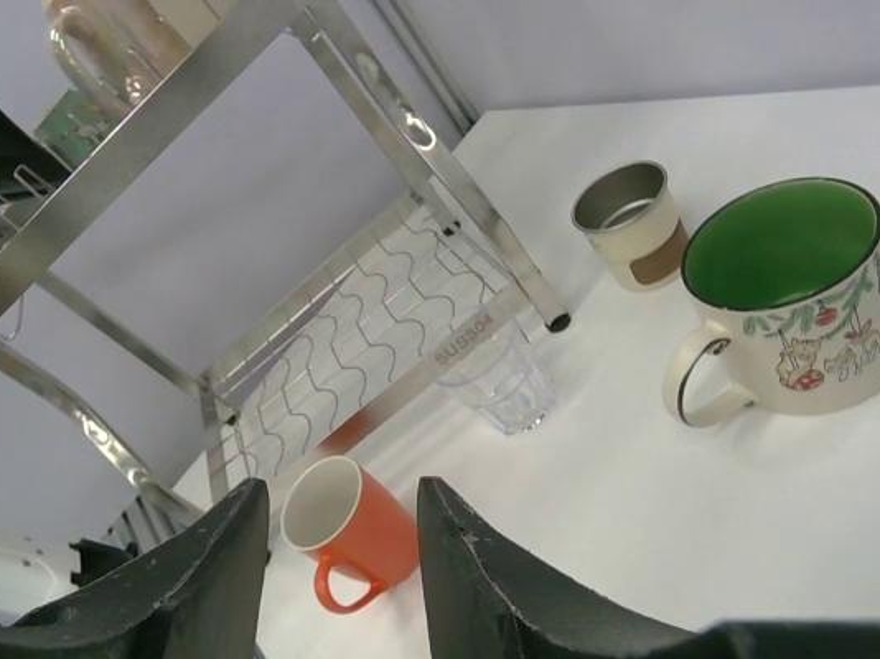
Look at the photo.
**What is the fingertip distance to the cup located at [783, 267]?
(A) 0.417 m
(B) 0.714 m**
(A) 0.417 m

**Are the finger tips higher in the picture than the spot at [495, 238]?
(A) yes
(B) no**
(B) no

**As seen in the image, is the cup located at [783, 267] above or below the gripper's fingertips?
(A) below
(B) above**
(B) above

